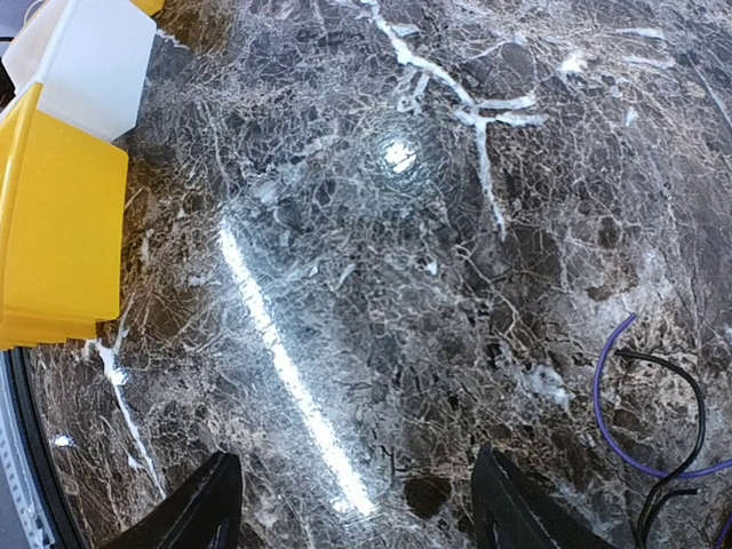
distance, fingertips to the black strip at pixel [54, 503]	11 inches
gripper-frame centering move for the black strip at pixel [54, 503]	left 9 inches; down 6 inches
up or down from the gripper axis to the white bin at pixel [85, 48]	up
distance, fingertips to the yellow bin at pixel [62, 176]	7 inches
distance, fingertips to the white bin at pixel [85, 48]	10 inches
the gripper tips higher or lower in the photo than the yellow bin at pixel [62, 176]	lower
